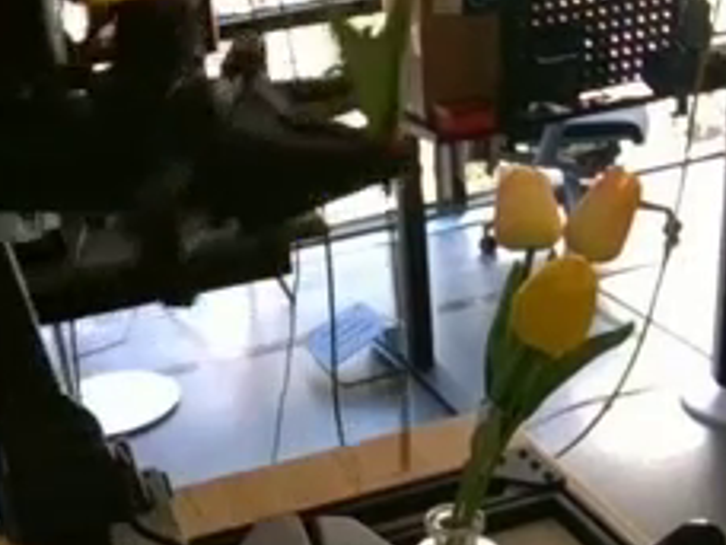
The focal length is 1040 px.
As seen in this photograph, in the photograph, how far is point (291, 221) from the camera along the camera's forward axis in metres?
0.481

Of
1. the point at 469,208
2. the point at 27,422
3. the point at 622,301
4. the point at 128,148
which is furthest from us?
the point at 469,208

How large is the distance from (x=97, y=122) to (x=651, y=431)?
234.0 centimetres

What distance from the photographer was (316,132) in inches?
19.05

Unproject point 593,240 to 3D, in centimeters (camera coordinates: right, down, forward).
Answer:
(10.9, -1.4, 52.0)

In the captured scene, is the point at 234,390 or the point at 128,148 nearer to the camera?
the point at 128,148

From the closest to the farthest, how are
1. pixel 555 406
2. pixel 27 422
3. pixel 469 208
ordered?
pixel 27 422, pixel 555 406, pixel 469 208

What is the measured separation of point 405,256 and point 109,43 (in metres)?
2.510

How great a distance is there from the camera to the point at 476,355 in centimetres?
307.9

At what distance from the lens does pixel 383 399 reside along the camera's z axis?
2872 millimetres

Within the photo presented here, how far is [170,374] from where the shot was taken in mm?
3142

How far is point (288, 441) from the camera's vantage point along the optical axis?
2671 mm

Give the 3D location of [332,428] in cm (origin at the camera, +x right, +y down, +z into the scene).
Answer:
(-8.5, 41.7, 273.2)

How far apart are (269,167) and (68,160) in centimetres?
9.2

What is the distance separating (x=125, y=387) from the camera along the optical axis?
3026mm

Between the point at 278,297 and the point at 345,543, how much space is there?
138.20 inches

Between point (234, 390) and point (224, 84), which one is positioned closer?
point (224, 84)

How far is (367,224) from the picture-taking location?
12.095 feet

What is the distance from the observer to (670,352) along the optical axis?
3021mm

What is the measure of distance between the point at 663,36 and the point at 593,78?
0.181 m

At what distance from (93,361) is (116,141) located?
9.558ft

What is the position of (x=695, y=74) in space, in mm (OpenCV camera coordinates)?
(752, -446, 2547)

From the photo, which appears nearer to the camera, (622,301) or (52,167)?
(52,167)
